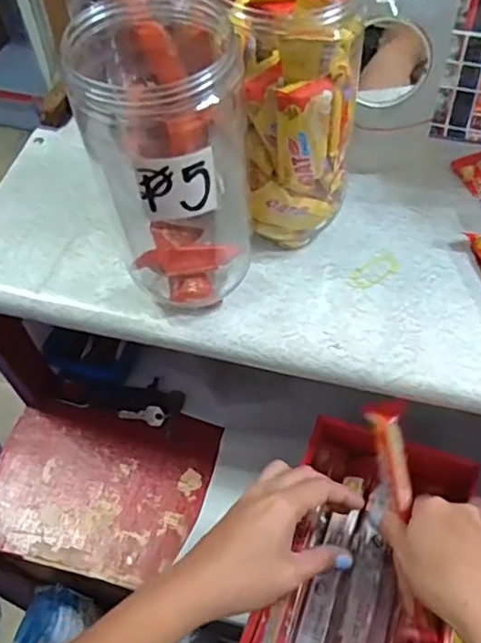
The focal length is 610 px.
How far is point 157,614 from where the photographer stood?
14.42 inches

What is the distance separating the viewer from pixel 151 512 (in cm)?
56.8

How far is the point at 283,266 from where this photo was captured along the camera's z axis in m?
0.474

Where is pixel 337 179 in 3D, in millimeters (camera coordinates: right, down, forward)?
(70, -102, 439)

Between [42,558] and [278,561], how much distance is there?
268mm

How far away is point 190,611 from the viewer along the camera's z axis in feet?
1.223

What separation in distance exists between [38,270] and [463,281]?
0.327 m

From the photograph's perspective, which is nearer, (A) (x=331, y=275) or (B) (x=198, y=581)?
(B) (x=198, y=581)

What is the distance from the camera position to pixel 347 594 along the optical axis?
0.475 metres

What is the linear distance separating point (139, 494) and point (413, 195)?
37.1 cm

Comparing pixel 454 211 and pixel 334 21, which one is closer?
pixel 334 21

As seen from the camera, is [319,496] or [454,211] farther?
[454,211]

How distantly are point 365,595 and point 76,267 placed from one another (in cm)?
34.9

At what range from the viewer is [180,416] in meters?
0.624

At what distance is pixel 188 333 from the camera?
1.455 feet

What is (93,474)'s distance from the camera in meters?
0.593

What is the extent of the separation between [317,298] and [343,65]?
0.527 feet

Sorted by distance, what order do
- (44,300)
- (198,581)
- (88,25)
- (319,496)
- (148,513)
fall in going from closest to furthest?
(88,25) < (198,581) < (319,496) < (44,300) < (148,513)

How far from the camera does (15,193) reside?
538 millimetres

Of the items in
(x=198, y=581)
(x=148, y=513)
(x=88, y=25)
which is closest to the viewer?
(x=88, y=25)

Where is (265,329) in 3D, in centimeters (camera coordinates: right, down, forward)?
(1.8, 0.6, 44.0)

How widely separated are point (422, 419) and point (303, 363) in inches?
9.14

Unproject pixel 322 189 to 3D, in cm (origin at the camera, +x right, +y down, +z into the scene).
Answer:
(6.0, -9.5, 44.1)
